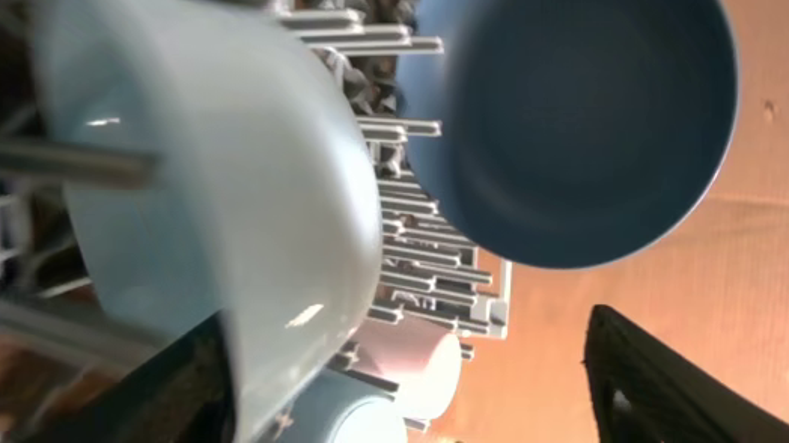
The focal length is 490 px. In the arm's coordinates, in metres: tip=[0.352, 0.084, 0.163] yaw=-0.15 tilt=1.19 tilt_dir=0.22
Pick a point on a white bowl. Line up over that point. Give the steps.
White bowl: at (258, 204)
Where the gripper would land: (308, 327)
Offset right in the picture ≈ -0.006 m
Offset up in the picture ≈ 0.027 m
Picture right, in the arm's axes = (cos(yaw), sin(yaw)) = (cos(-0.15), sin(-0.15)) = (0.989, -0.149)
Picture up, in the arm's axes = (-sin(yaw), cos(yaw)) = (0.149, 0.989)
Move = offset right × picture right + offset up × picture up = -0.006 × (0.989, -0.149) + 0.027 × (0.149, 0.989) = (-0.002, 0.028) m
New position = tip + move = (0.352, 0.084) + (-0.002, 0.028) = (0.350, 0.112) m
Distance to move = √((-0.002)² + 0.028²) = 0.028 m
Lined up before moving (within 0.02 m)? 0.028 ≥ 0.02, so no
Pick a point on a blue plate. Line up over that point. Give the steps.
Blue plate: at (578, 88)
Where the gripper would land: (308, 327)
Offset right in the picture ≈ 0.232 m
Offset up in the picture ≈ 0.068 m
Picture right, in the arm's axes = (cos(yaw), sin(yaw)) = (cos(-0.15), sin(-0.15)) = (0.989, -0.149)
Picture up, in the arm's axes = (-sin(yaw), cos(yaw)) = (0.149, 0.989)
Move = offset right × picture right + offset up × picture up = 0.232 × (0.989, -0.149) + 0.068 × (0.149, 0.989) = (0.240, 0.033) m
New position = tip + move = (0.352, 0.084) + (0.240, 0.033) = (0.592, 0.117) m
Distance to move = √(0.240² + 0.033²) = 0.242 m
Lined up before moving (within 0.02 m)? 0.242 ≥ 0.02, so no
